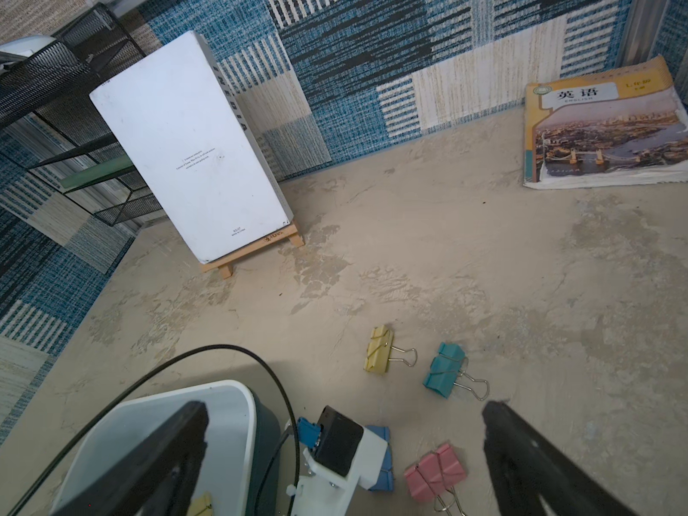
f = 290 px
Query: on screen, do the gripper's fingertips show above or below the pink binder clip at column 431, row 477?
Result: In the image, the gripper's fingertips are above the pink binder clip at column 431, row 477.
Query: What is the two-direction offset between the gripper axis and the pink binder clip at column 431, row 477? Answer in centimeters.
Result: Aligning the claw with the pink binder clip at column 431, row 477 in the gripper frame takes 8 cm to the right and 21 cm down.
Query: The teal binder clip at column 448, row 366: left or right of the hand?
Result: Confirmed: right.
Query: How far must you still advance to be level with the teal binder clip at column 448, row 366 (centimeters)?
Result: Around 17 cm forward.
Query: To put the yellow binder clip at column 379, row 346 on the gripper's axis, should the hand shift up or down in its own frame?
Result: To aim directly at the yellow binder clip at column 379, row 346, the end effector must shift, in its own frame, down.
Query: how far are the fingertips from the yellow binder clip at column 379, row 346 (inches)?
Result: Distance is 11 in.
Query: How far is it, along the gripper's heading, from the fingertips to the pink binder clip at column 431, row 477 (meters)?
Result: 0.10 m along the approach axis.
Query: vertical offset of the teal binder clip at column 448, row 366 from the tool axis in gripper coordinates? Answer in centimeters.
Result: In the end effector's frame, the vertical correction needed to align with the teal binder clip at column 448, row 366 is 15 cm down.
